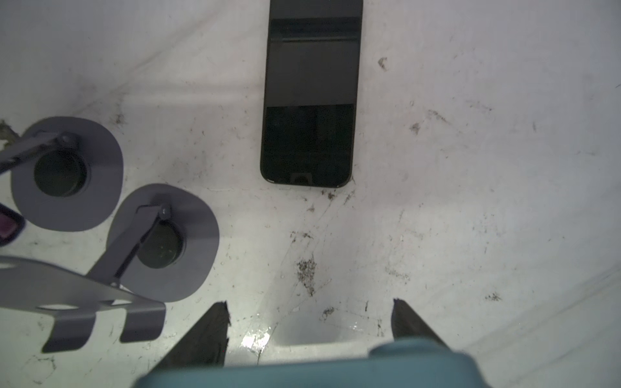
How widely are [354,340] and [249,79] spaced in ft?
0.703

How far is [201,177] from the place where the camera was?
0.173m

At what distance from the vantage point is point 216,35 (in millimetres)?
174

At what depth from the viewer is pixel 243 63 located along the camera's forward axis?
17.5 cm

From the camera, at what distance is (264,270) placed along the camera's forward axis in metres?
0.174

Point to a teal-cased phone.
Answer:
(319,372)

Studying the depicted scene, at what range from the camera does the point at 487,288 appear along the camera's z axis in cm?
18.0

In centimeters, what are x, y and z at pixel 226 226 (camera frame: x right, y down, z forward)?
(-6.3, 2.9, 17.3)

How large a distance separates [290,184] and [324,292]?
0.085 meters

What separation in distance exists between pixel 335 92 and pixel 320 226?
99 millimetres

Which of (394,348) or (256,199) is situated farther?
(256,199)

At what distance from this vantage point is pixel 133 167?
17.1 centimetres

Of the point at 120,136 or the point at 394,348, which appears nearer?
the point at 394,348

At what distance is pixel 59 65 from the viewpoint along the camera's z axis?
17.0cm

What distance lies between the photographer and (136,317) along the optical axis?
0.397 feet

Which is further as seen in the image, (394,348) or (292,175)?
(292,175)

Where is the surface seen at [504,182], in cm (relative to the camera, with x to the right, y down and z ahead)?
(16.5, -0.3, 18.2)

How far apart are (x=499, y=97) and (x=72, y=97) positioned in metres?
0.344
